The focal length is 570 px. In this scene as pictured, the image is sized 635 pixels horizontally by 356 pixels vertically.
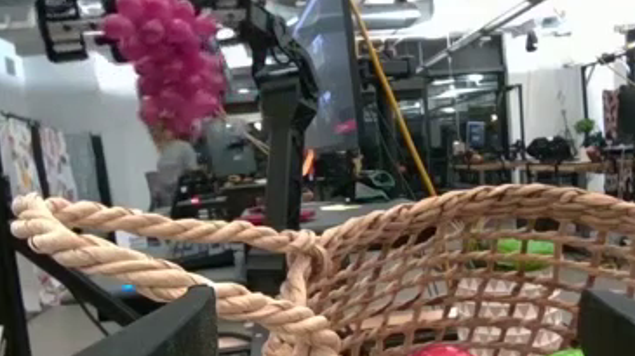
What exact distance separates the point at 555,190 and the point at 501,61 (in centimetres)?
566.9

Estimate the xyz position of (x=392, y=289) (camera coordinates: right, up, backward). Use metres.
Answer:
(0.055, -0.081, -0.404)

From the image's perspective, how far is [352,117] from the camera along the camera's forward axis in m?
1.107

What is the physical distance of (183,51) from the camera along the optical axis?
1.478 feet

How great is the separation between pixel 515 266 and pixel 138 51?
0.332 metres

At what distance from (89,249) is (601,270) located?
13.92 inches

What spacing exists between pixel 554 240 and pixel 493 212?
0.051 metres

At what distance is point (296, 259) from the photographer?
300 mm

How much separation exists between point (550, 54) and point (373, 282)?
584.7 cm

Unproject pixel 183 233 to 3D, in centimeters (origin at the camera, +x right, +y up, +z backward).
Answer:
(-5.7, -2.4, -24.6)

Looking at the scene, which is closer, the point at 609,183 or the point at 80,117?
the point at 609,183

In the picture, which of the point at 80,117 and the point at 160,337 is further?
the point at 80,117

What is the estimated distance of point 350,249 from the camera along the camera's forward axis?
0.356 meters

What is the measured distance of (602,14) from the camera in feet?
18.075

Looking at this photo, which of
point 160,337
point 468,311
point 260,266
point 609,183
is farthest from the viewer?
point 609,183

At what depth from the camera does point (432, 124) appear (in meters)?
5.748

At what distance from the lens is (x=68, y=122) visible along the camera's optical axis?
5925 millimetres

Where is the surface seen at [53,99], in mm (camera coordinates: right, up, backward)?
(-2661, 780, -5938)

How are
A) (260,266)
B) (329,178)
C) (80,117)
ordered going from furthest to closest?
(80,117) > (329,178) > (260,266)

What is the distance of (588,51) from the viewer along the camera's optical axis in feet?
18.225

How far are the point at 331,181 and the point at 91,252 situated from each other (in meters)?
1.469

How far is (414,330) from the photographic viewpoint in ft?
1.488
